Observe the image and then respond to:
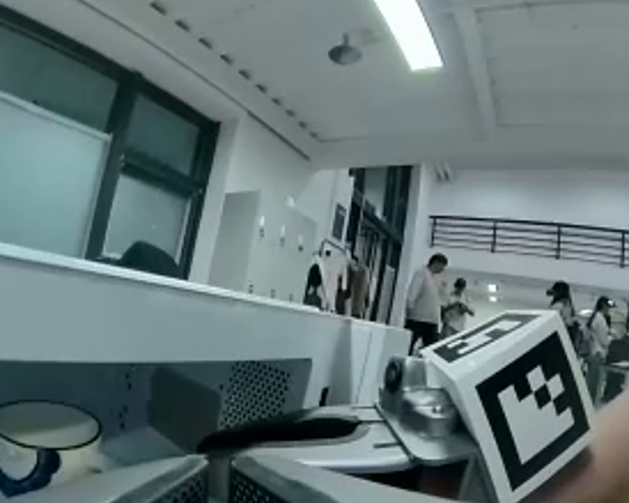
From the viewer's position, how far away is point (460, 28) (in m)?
1.899

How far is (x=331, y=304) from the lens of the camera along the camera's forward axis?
395.2cm

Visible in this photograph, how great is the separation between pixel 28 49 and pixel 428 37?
8.340 feet

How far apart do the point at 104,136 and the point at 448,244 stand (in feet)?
16.222

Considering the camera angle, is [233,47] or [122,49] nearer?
[122,49]

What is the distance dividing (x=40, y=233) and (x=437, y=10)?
9.314ft

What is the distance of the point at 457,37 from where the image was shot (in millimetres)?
2221

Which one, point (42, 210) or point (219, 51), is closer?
point (42, 210)

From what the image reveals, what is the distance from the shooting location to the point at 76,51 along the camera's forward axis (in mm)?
2006

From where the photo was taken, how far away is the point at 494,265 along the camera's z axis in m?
5.216

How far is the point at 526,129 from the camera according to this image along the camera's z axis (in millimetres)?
3032

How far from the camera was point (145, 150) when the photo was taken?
8.672 feet

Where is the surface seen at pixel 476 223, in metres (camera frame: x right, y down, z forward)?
(2.490, -0.442, 5.429)

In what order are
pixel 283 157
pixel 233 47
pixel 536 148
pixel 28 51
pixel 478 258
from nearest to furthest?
pixel 28 51
pixel 233 47
pixel 536 148
pixel 283 157
pixel 478 258

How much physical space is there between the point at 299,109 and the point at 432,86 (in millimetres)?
1274

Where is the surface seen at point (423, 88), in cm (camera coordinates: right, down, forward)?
(93.5, -134.0, 286.7)

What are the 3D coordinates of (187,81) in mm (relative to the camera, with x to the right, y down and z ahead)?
(-951, -1389, 2554)

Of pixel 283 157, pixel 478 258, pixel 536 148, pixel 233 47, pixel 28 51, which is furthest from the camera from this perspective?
pixel 478 258

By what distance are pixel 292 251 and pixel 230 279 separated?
0.646 m

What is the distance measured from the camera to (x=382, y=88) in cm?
295.9

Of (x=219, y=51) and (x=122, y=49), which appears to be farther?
(x=219, y=51)

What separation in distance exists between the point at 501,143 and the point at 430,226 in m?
2.645

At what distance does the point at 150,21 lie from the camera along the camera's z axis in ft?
6.898
